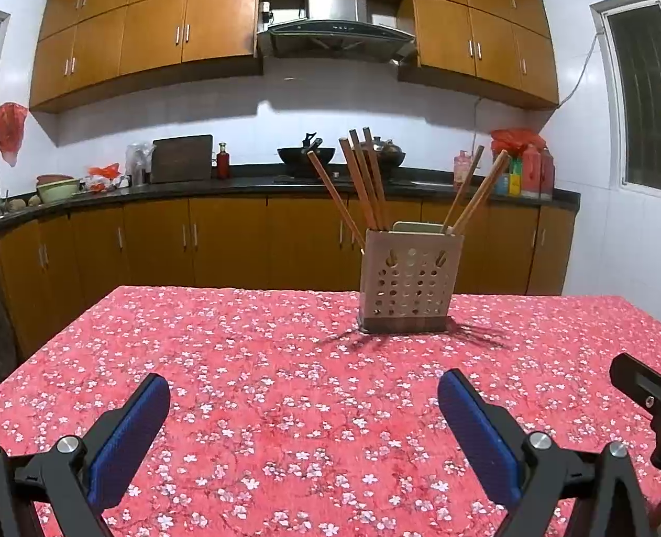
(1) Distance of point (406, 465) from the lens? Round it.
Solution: It's about 9 inches away.
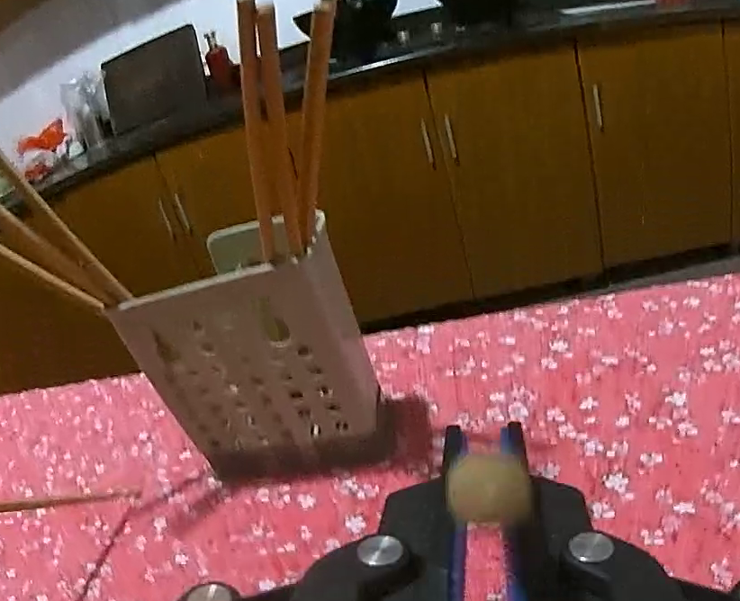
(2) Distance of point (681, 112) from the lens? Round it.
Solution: It's about 49 inches away.
